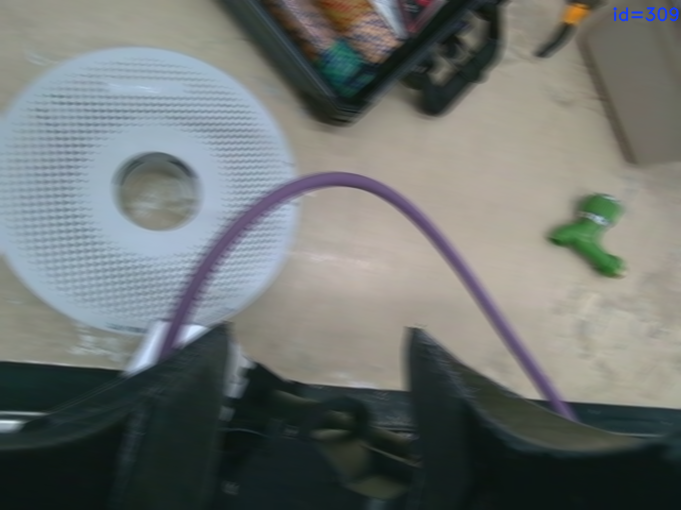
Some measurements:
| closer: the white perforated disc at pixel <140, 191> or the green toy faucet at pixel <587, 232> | the white perforated disc |
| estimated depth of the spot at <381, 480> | 0.219 meters |
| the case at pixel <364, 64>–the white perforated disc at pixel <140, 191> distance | 0.224 meters |
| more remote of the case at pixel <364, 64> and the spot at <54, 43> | the case at pixel <364, 64> |
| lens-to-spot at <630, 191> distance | 0.581 meters |
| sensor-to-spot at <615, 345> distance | 0.562 meters |
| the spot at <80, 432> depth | 0.066 meters |
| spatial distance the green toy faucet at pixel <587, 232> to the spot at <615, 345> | 0.158 meters |
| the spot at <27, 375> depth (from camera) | 0.340 meters |
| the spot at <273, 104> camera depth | 0.414 meters |
